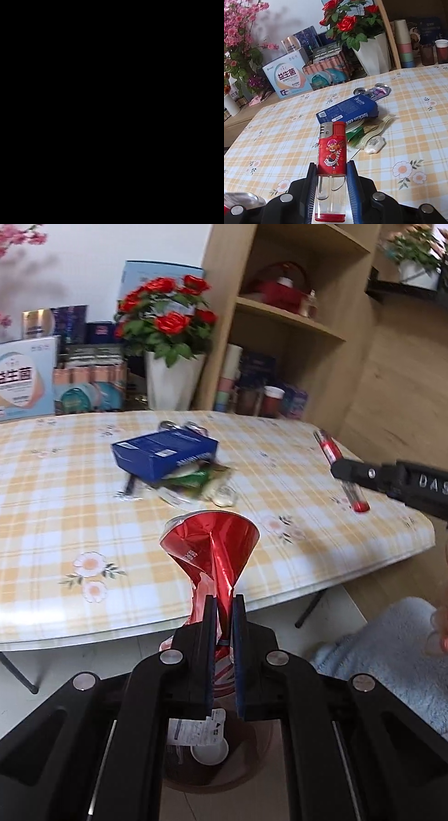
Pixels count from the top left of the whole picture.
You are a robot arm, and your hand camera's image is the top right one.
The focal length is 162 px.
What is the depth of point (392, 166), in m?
0.29
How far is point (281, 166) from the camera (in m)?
0.42
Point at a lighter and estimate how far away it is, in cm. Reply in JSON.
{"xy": [332, 159], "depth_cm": 12.5}
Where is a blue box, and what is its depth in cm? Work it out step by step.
Location: (348, 110)
Edges: (316, 118), (376, 103)
Span in the image = sqrt((376 - 316)^2 + (118 - 103)^2) = 62 px
True span: about 16.8 cm
Depth = focal length * true span / span in the image = 162 * 16.8 / 62 = 43.9 cm
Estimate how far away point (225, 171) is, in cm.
51.5
